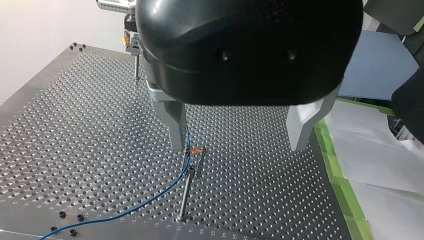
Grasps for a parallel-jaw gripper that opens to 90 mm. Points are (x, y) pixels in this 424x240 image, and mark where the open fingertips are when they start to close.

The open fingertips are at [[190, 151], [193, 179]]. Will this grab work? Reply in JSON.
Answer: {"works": true}

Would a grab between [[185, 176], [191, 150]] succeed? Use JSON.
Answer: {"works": true}

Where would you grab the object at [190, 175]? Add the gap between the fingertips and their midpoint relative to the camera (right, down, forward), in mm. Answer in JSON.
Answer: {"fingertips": [[178, 167], [207, 168]], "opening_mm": 45, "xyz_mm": [-35, 61, 479]}

